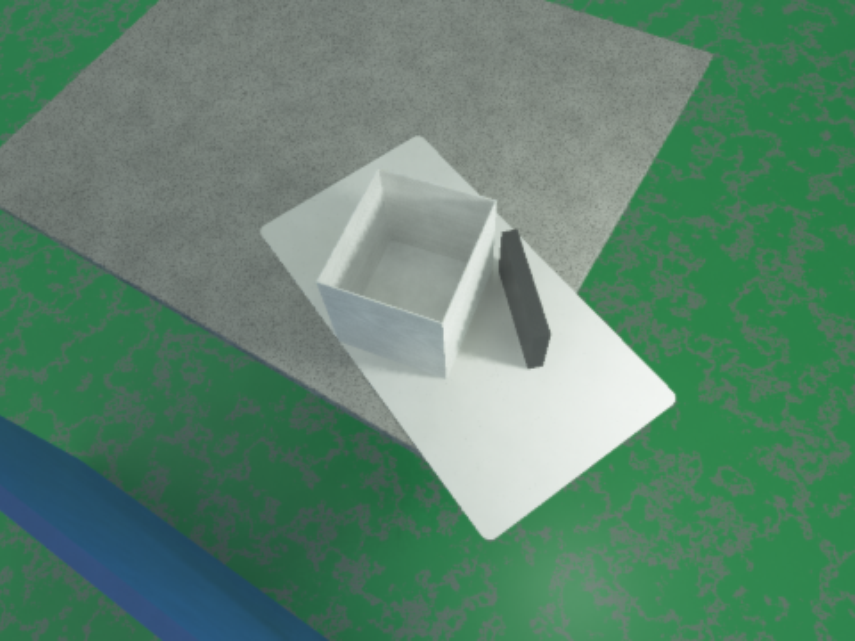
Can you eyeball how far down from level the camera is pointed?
62°
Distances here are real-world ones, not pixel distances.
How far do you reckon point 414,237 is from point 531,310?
25.2 cm
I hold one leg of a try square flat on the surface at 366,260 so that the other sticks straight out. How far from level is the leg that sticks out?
0°
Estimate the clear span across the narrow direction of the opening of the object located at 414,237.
17.0 cm
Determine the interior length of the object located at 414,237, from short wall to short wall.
19.4 cm
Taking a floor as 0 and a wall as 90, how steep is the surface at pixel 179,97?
0°
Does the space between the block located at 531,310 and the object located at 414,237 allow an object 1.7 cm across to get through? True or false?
False
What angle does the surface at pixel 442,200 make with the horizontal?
90°
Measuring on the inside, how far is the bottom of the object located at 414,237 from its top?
17.3 cm
